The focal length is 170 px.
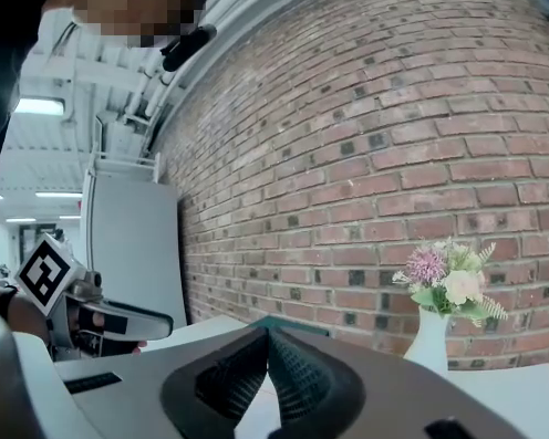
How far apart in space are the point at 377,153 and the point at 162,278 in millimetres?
1217

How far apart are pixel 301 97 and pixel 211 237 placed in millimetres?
753

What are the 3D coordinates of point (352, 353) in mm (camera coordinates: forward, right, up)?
(62, 39, -64)

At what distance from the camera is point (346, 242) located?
439mm

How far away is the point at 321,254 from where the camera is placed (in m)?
0.481

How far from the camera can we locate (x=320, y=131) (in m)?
0.516

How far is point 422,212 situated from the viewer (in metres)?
0.332

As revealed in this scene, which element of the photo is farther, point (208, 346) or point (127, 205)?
point (127, 205)

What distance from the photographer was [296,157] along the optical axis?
0.568 m

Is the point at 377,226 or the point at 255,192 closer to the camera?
the point at 377,226

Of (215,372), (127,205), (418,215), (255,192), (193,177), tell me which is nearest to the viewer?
(215,372)

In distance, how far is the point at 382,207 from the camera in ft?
1.287

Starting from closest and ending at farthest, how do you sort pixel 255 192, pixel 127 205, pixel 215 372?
pixel 215 372 → pixel 255 192 → pixel 127 205

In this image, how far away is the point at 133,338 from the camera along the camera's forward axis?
0.396ft

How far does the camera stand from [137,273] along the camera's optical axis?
2.548 ft

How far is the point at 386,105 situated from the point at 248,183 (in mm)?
553

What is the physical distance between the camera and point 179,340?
489 millimetres

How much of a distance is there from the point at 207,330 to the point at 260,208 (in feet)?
1.845

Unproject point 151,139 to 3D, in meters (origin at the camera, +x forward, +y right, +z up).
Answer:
(1.873, -1.627, 1.123)

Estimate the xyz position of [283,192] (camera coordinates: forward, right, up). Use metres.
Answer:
(0.583, 0.033, 0.092)

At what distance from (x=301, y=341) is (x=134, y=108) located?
2425mm

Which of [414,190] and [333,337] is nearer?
[414,190]

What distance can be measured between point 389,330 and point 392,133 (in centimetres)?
52.0
